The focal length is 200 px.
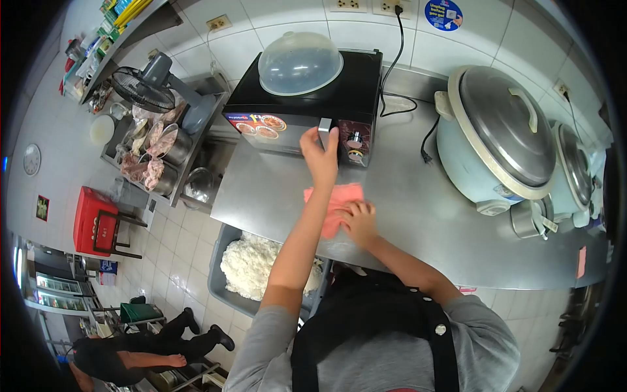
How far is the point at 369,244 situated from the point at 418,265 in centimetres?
14.6

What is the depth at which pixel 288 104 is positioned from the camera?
547 millimetres

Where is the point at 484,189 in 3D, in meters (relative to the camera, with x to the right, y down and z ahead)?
(0.463, -0.010, 0.392)

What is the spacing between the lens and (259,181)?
705 mm

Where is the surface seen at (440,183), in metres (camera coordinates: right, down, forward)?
(0.420, -0.031, 0.562)

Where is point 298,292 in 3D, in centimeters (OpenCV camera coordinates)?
(-2.9, 19.8, 36.4)

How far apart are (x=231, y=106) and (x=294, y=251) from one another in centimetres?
44.8

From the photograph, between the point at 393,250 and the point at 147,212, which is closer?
the point at 393,250

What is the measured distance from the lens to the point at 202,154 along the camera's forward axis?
1575 mm

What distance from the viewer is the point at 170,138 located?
770 millimetres

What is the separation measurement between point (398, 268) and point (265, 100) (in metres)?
0.570

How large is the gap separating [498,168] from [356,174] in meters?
0.440

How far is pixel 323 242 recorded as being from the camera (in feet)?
1.970

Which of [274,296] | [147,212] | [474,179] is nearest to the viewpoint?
[274,296]

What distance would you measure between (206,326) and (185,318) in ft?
0.648

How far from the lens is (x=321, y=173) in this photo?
1.326 feet

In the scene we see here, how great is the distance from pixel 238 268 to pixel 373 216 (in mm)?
563

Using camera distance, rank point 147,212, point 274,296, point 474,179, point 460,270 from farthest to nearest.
point 147,212
point 460,270
point 474,179
point 274,296

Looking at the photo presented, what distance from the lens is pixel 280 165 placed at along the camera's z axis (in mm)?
724

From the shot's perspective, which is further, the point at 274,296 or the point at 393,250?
the point at 393,250

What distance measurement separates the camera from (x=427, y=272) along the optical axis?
37.2cm

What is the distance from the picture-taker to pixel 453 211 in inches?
20.42
